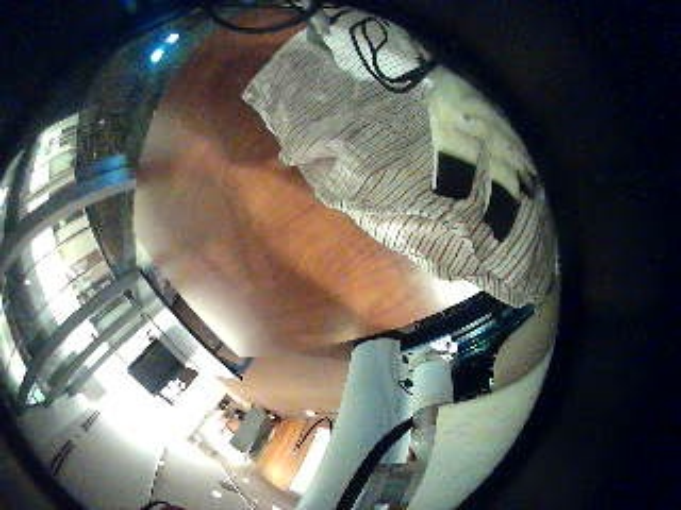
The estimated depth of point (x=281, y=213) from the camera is 19.8 centimeters.
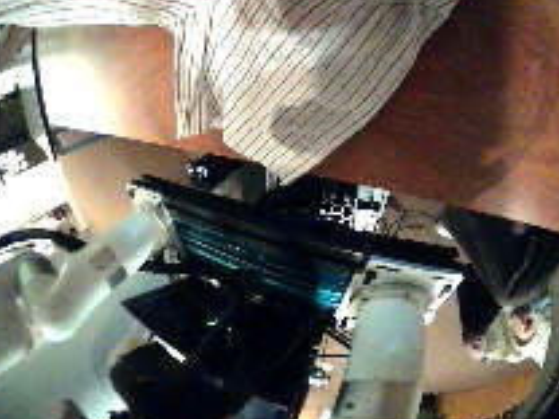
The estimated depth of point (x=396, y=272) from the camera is 23.1 centimeters.
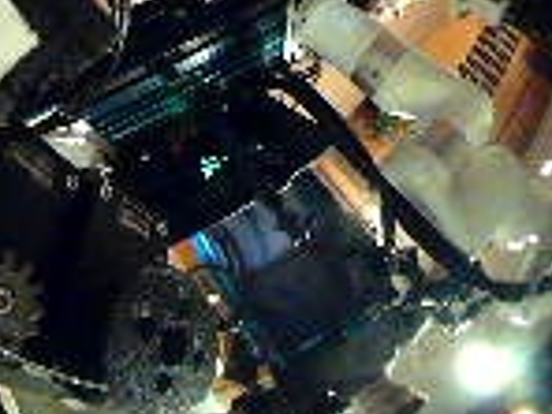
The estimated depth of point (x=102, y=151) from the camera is 38.1 centimeters.
